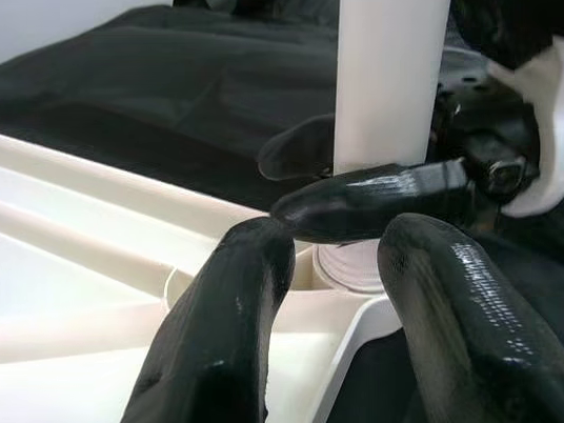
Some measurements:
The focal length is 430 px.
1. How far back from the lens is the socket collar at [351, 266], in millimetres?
181 mm.
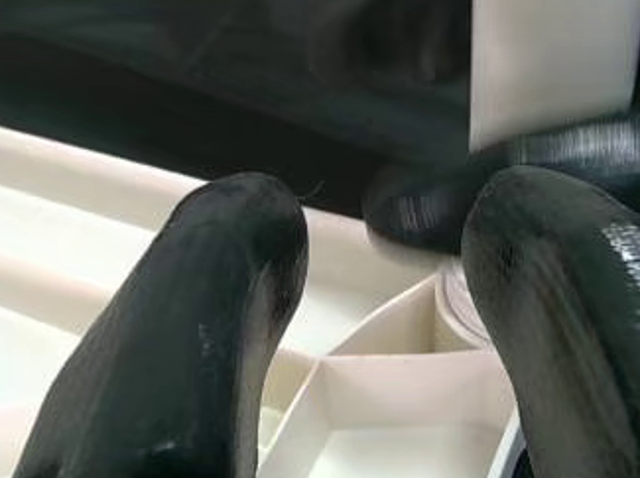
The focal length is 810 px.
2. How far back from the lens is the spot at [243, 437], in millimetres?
68 mm.
